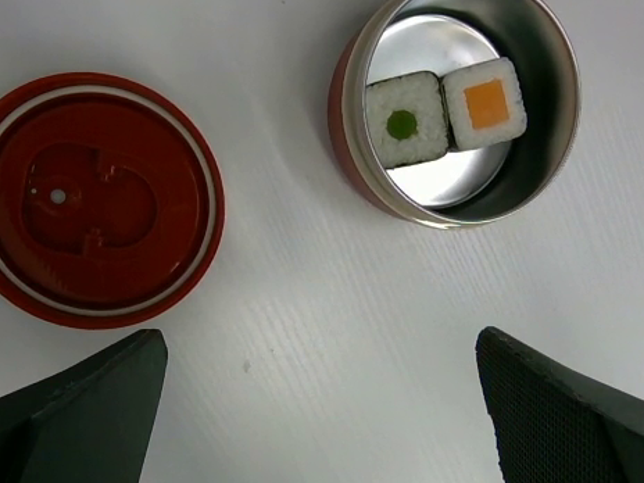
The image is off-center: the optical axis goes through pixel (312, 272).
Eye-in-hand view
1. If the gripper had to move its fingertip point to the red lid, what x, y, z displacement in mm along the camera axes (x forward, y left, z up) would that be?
(108, 106, 52)
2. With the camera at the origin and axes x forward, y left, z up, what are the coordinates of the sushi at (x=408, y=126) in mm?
(254, -45, 68)
